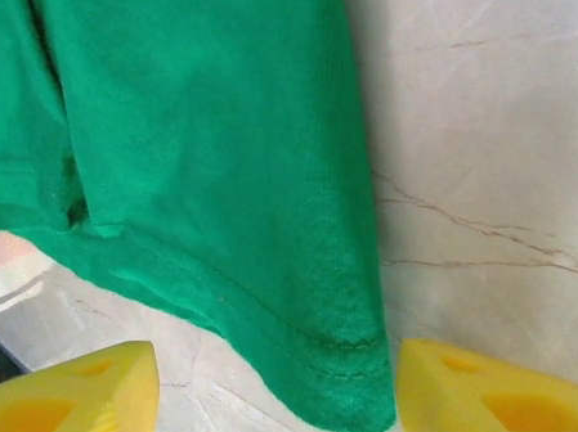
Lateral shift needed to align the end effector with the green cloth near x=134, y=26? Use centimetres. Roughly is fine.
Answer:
left 3
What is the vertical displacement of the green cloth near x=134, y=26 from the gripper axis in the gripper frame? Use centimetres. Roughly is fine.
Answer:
up 5
